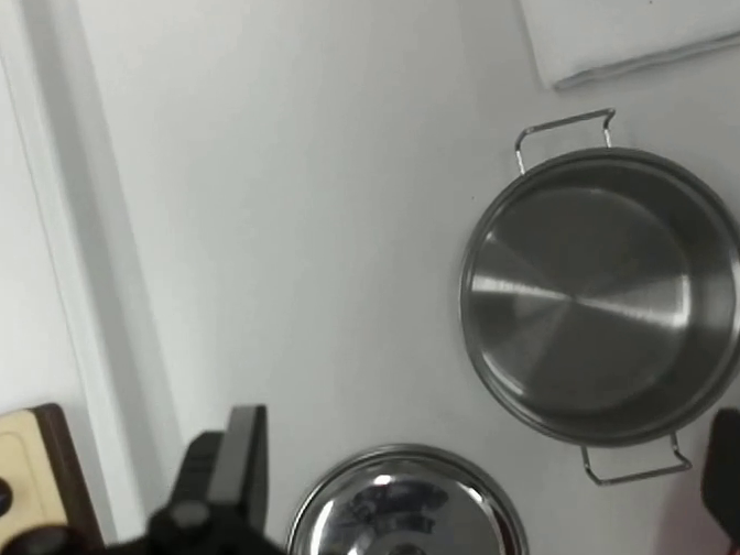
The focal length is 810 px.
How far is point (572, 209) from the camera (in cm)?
29.7
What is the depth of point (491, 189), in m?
0.313
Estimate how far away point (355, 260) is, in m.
0.315
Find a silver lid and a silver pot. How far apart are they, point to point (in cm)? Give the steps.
Silver lid: pixel (405, 513), depth ≈ 31.1 cm
Silver pot: pixel (607, 290), depth ≈ 30.4 cm
Difference in the image plane ≈ 11.4 cm
Depth difference = 31.1 − 30.4 = 0.7 cm
Total distance = √(difference in the image plane² + depth difference²) = √(11.4² + 0.7²) = 11.4 cm
